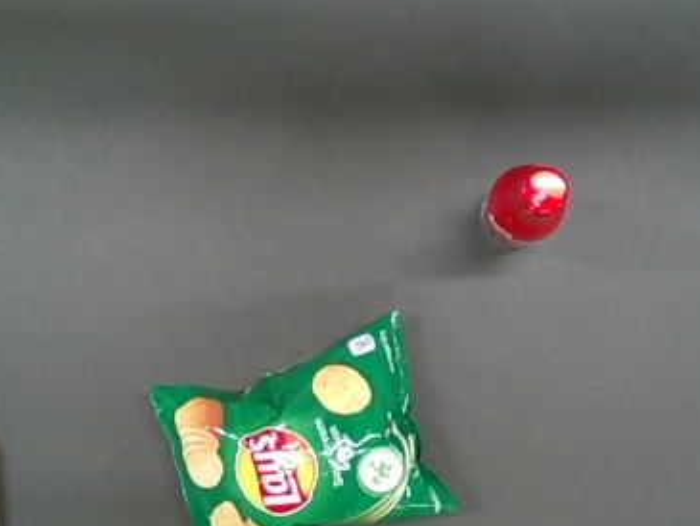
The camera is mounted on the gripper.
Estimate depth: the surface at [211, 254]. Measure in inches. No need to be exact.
23 inches
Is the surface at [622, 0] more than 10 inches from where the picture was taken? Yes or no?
yes
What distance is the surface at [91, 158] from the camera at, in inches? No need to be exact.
24 inches
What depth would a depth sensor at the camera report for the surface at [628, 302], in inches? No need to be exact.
22 inches
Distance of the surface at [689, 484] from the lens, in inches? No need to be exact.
22 inches
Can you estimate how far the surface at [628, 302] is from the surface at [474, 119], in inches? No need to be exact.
7 inches
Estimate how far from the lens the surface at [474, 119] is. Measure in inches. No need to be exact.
23 inches
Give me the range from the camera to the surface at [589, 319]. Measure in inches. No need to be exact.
22 inches
